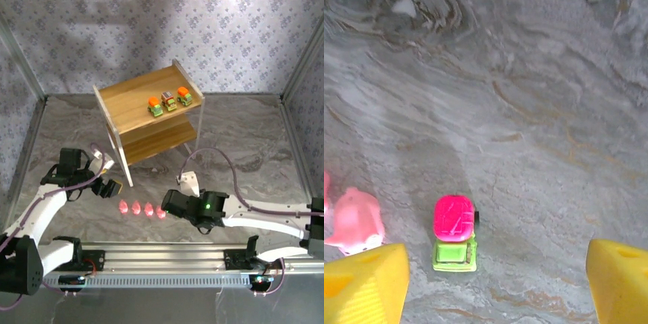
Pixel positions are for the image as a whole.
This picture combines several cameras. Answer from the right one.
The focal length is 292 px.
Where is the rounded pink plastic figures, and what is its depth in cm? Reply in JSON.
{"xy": [356, 220], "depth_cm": 18.8}
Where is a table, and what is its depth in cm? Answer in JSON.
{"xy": [568, 116], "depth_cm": 23.9}
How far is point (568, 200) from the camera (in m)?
0.22
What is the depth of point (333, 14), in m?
0.25
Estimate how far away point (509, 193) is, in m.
0.22
